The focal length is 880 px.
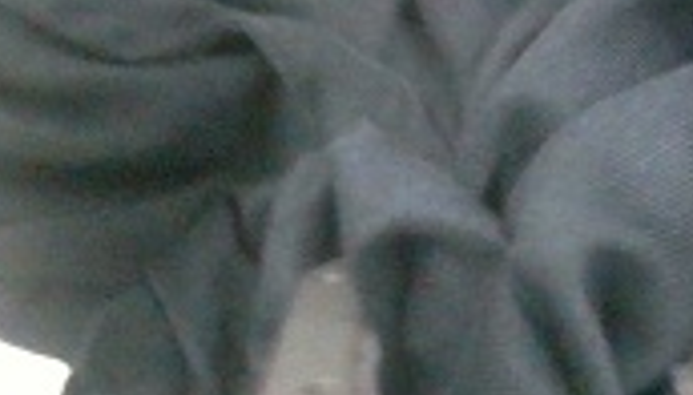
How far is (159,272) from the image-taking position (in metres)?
0.130

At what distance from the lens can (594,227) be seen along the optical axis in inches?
3.01

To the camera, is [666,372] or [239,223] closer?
[666,372]

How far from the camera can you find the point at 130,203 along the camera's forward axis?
0.128m

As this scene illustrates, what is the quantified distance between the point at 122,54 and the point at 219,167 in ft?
0.070

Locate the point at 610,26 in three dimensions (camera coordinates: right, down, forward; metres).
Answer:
(0.027, -0.017, 0.089)

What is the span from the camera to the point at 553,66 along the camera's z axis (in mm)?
90

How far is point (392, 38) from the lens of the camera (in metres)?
0.111

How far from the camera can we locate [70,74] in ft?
0.368

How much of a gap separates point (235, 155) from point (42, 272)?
0.102 feet

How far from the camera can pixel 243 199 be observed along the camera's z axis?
0.127 meters

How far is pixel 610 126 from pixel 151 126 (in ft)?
0.205

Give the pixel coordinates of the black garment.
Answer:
(525,312)

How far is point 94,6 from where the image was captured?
11.5cm

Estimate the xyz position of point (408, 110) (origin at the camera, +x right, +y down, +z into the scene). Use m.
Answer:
(0.007, -0.010, 0.103)
